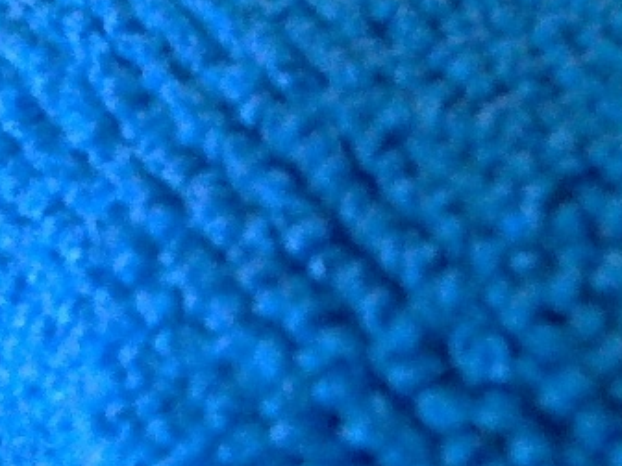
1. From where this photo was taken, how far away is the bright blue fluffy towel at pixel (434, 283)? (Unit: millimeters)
Roughly 65mm.
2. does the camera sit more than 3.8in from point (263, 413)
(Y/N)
N
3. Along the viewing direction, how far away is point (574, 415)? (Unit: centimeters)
Point (574, 415) sits about 6.1cm away.
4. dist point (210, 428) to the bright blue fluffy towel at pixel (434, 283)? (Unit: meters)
Roughly 0.023m.
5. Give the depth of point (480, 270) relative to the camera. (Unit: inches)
Maybe 2.5in.
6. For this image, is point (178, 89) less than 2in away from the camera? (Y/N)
N
